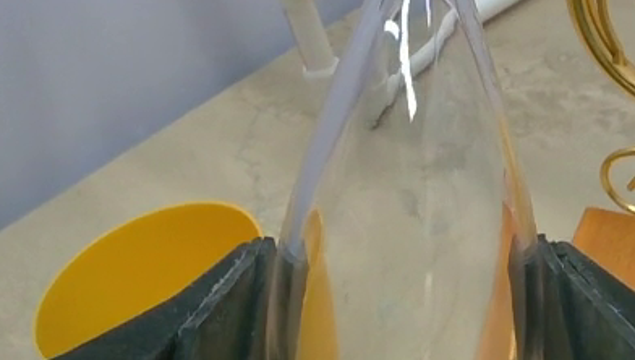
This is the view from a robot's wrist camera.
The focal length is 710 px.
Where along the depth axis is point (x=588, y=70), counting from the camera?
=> ~22in
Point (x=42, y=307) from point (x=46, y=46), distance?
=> ~16in
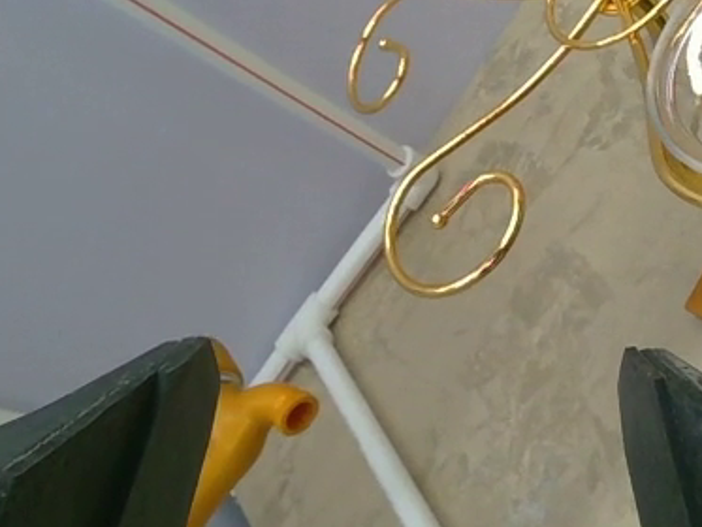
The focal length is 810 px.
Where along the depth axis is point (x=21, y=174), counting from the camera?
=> ~27in
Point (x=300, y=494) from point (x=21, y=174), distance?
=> ~15in
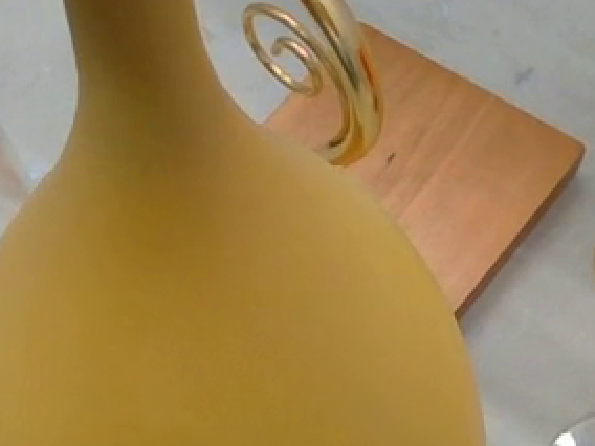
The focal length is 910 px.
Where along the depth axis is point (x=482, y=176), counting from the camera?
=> ~15in
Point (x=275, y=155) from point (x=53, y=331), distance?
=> ~1in
